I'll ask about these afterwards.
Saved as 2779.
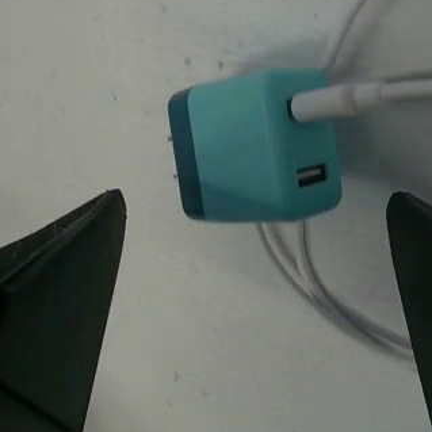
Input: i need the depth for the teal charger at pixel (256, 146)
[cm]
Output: 13.6
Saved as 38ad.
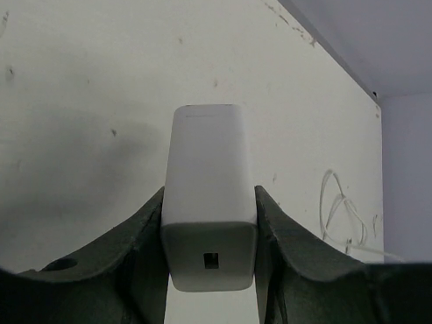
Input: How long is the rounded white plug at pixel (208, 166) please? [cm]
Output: 7.0
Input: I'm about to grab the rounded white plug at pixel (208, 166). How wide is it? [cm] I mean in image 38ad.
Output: 2.8
